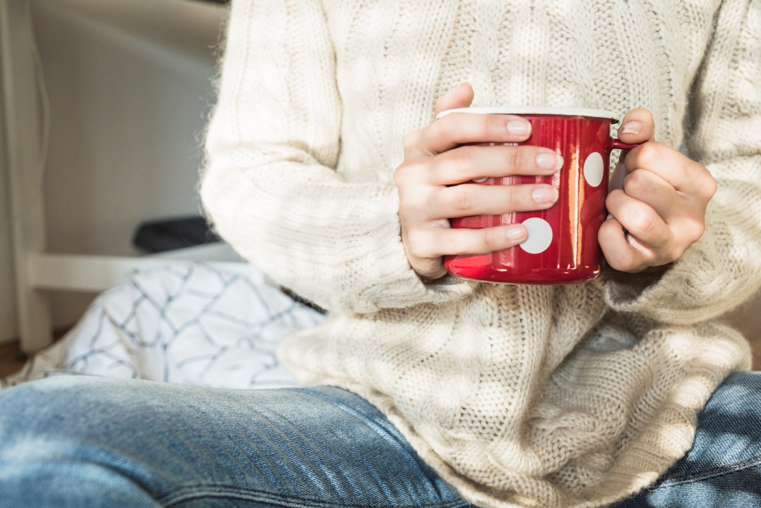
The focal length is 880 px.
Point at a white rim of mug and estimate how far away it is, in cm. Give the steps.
Pixel: (533, 110)
Edges: (440, 112), (620, 118)
Size in pixels = sqrt((620 - 440)**2 + (118 - 112)**2) = 180 px
Real size ~ 9.1 cm
Distance from the camera = focal length * real size / size in pixels = 880 * 9.1 / 180 = 44.5 cm
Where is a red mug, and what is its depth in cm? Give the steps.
Pixel: (566, 218)
Edges: (516, 283), (590, 109)
Size in pixels = sqrt((590 - 516)**2 + (283 - 109)**2) = 189 px
Real size ~ 10.0 cm
Distance from the camera = focal length * real size / size in pixels = 880 * 10.0 / 189 = 46.6 cm
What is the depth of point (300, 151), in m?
0.674
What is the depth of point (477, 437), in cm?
57.3
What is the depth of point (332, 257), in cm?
59.1
